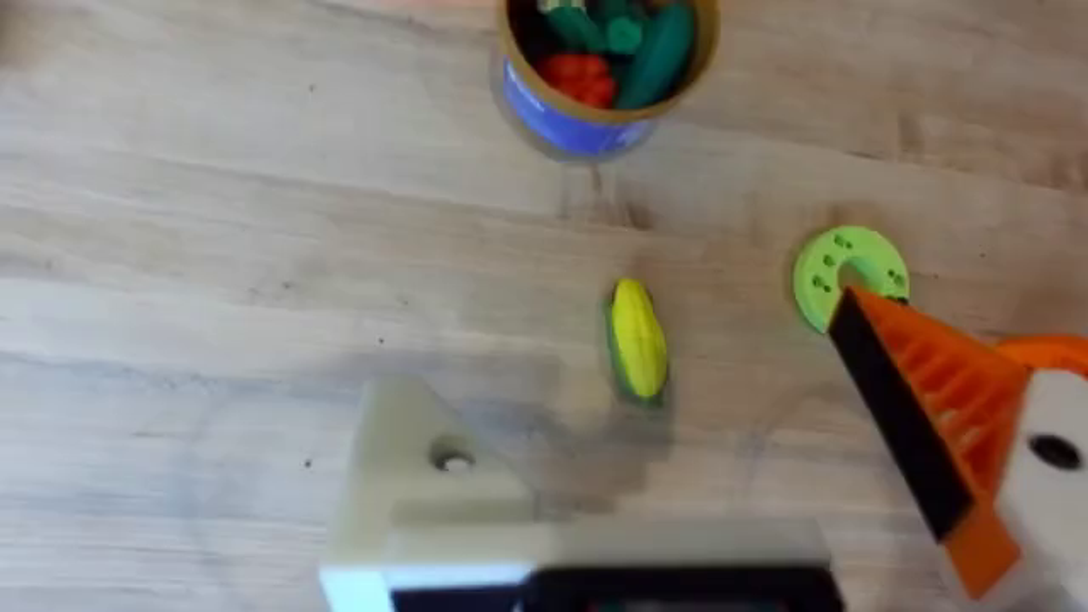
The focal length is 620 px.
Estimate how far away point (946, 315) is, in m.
0.511
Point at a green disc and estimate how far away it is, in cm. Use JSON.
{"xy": [845, 269], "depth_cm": 48.4}
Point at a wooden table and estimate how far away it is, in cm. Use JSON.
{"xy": [206, 255], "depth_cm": 40.7}
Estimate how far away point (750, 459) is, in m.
0.452
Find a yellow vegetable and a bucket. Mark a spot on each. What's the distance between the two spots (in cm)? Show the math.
Yellow vegetable: at (638, 337), depth ≈ 42.2 cm
Bucket: at (583, 113), depth ≈ 39.7 cm
Offset in the image plane ≈ 15.0 cm
Depth offset = 42.2 − 39.7 = 2.5 cm
Total distance = √(offset in the image plane² + depth offset²) = √(15.0² + 2.5²) = 15.2 cm
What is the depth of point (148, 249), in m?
0.401
